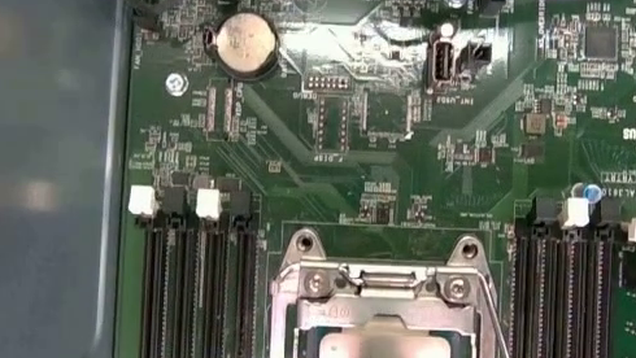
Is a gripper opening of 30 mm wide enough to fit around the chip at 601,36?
yep
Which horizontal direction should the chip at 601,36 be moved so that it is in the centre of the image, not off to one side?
left
